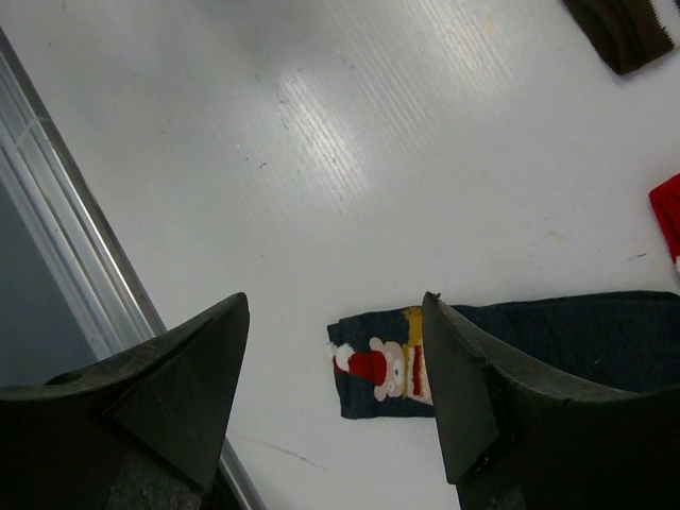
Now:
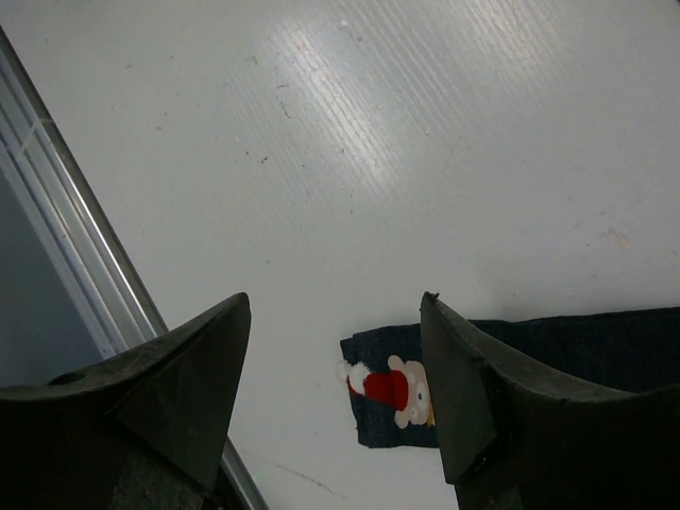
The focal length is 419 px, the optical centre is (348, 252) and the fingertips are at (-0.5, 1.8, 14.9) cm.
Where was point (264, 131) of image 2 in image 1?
[263, 140]
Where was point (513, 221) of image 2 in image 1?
[476, 223]
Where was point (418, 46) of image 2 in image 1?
[402, 76]
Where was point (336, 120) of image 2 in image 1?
[329, 134]
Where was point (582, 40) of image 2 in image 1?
[532, 82]
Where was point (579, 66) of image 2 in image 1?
[530, 102]
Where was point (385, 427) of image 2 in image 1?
[365, 400]
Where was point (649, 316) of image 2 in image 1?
[581, 300]
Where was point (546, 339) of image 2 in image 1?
[501, 320]
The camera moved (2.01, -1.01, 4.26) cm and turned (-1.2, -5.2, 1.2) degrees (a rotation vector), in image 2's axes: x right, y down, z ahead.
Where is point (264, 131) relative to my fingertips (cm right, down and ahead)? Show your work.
In image 1: (263, 140)
Lens distortion: small
With the camera's turn undone = (263, 140) rotated by (1.2, 5.2, -1.2) degrees = (299, 134)
Parallax in x = 299 - 264 = 35 px
Pixels from centre = 299 - 348 = -49 px
Depth = (focal length × move right - pixels from centre × move ahead) / parallax = (419 × 2.01 - (-49) × 4.26) / 35 = (842.19 - (-208.74)) / 35 = 1050.93 / 35 = 30.0 cm
Right of the camera = (x - centre x) × depth / focal length = (264 - 348) × 30.0 / 419 = -6.0 cm
Down from the camera = (y - centre y) × depth / focal length = (131 - 252) × 30.0 / 419 = -8.7 cm
Offset = (right, down, depth) - fingertips = (-6.0, -8.7, 30.0) - (-0.5, 1.8, 14.9) = (-5.5, -10.5, 15.1) cm
Would the fingertips close on that exact spot? no
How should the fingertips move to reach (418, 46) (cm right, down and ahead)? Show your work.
In image 1: (402, 76)
Lens distortion: small
With the camera's turn undone = (402, 76) rotated by (1.2, 5.2, -1.2) degrees = (438, 61)
Parallax in x = 438 - 418 = 20 px
Pixels from centre = 438 - 348 = 90 px
Depth = (focal length × move right - pixels from centre × move ahead) / parallax = (419 × 2.01 - 90 × 4.26) / 20 = (842.19 - 383.4) / 20 = 458.79 / 20 = 22.9 cm
Right of the camera = (x - centre x) × depth / focal length = (418 - 348) × 22.9 / 419 = 3.8 cm
Down from the camera = (y - centre y) × depth / focal length = (46 - 252) × 22.9 / 419 = -11.3 cm
Offset = (right, down, depth) - fingertips = (3.8, -11.3, 22.9) - (-0.5, 1.8, 14.9) = (4.3, -13.1, 8.0) cm
Would the fingertips close on that exact spot? no
